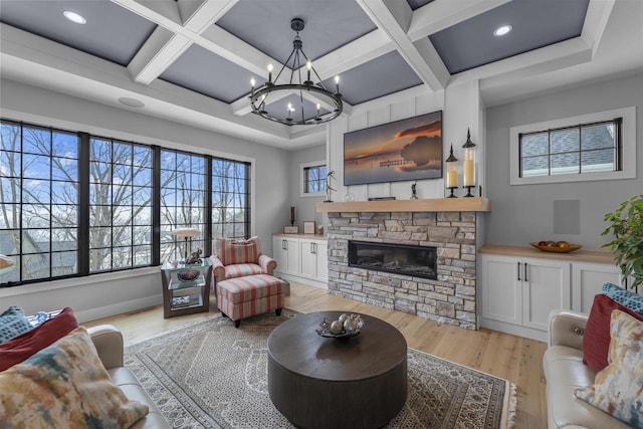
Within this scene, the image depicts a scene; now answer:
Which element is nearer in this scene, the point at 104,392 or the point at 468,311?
the point at 104,392

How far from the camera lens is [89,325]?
3174 millimetres

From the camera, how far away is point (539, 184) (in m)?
3.22

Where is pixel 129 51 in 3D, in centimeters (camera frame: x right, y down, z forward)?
(-200, -169, 279)

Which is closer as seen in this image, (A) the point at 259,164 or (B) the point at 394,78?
(B) the point at 394,78

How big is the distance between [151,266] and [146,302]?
0.50 metres

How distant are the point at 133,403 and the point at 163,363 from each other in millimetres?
1481

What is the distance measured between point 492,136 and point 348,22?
2434 mm

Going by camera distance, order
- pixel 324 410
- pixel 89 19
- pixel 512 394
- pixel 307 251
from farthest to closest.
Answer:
pixel 307 251
pixel 89 19
pixel 512 394
pixel 324 410

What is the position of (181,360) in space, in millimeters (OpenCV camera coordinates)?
(-1248, 1298, 2385)

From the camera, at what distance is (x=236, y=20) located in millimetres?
2307

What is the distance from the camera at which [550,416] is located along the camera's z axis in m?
1.20

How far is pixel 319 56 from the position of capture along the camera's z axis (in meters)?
2.84

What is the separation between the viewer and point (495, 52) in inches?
109

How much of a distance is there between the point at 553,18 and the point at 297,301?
13.5 ft

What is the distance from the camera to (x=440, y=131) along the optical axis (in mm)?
3355

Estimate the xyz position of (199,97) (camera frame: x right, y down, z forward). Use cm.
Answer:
(-167, -160, 367)

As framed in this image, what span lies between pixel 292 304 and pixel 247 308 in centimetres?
86

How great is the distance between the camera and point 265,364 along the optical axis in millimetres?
2326

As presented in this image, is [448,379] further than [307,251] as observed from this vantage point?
No

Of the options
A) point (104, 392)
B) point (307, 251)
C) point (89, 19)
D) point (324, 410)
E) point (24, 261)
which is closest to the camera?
point (104, 392)

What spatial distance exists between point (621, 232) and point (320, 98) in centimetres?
309

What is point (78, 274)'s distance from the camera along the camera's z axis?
3254 millimetres
